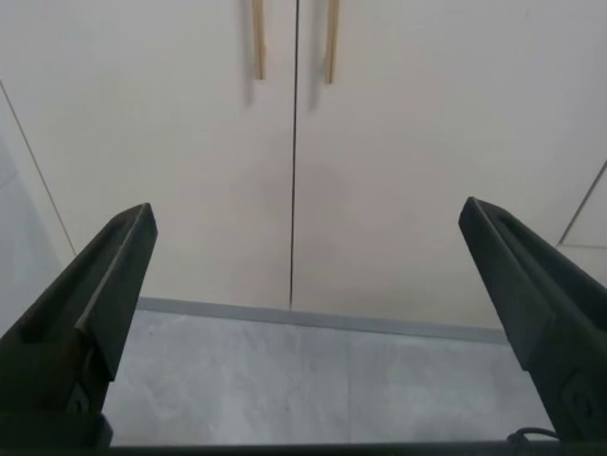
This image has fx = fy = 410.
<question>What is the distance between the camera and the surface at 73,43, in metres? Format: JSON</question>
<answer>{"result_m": 0.463}</answer>
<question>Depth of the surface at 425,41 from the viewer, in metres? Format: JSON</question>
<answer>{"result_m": 0.456}</answer>
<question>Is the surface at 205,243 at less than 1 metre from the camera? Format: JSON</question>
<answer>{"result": true}</answer>
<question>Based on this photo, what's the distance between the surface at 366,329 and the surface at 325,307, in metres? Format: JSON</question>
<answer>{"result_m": 0.155}</answer>
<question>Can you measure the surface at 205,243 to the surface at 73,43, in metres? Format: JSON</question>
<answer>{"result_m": 0.323}</answer>
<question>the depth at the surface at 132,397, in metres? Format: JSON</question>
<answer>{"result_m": 0.720}</answer>
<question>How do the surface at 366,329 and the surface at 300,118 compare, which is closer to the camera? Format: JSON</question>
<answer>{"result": "surface at 300,118"}</answer>
